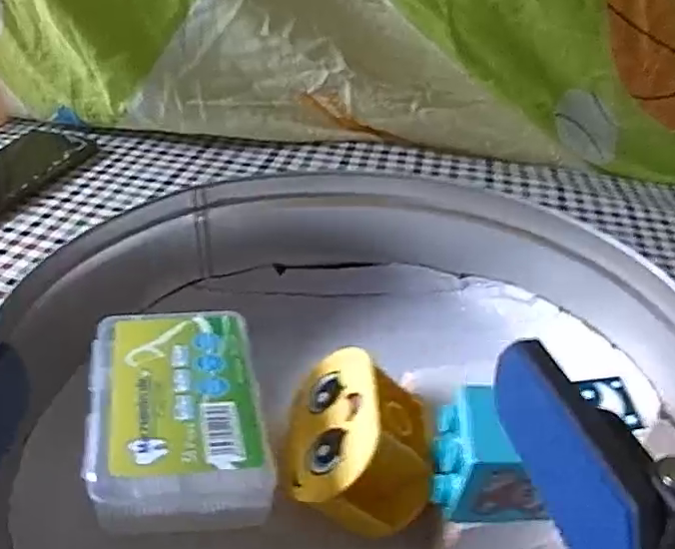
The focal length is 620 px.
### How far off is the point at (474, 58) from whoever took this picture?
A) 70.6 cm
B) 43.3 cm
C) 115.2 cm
B)

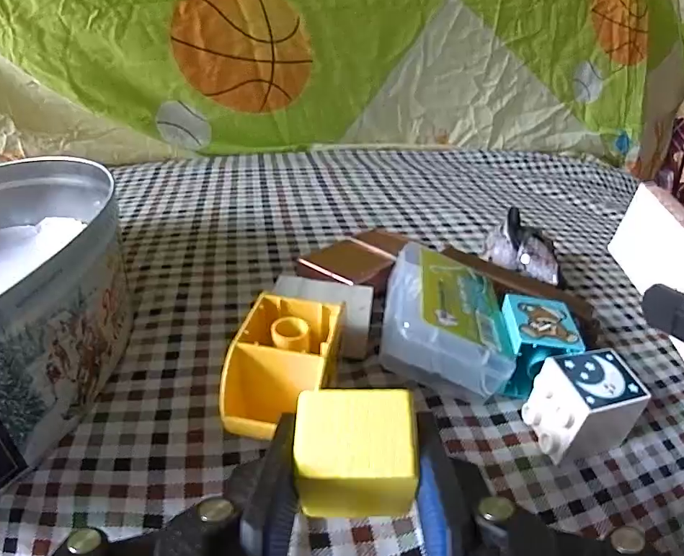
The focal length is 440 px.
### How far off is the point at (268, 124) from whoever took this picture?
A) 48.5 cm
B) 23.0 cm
A)

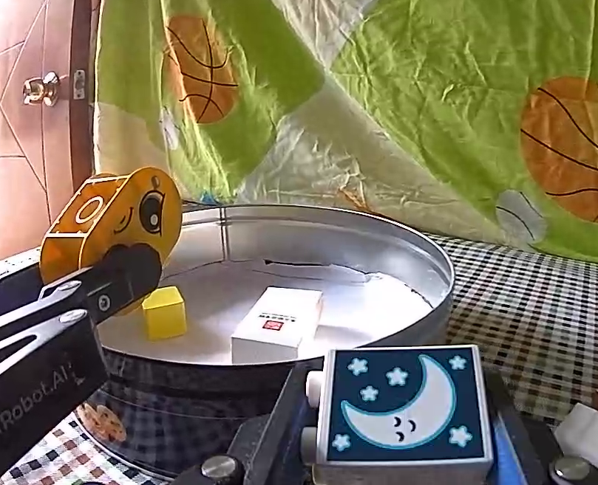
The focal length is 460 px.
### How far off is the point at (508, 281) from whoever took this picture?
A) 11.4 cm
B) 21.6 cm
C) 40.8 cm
C)

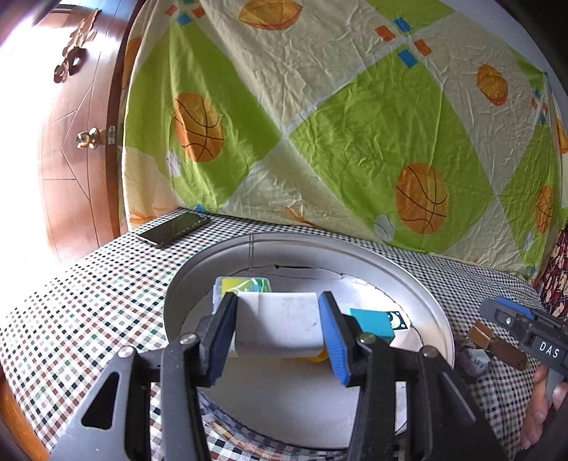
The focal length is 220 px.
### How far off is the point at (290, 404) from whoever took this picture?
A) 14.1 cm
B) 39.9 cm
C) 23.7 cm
A)

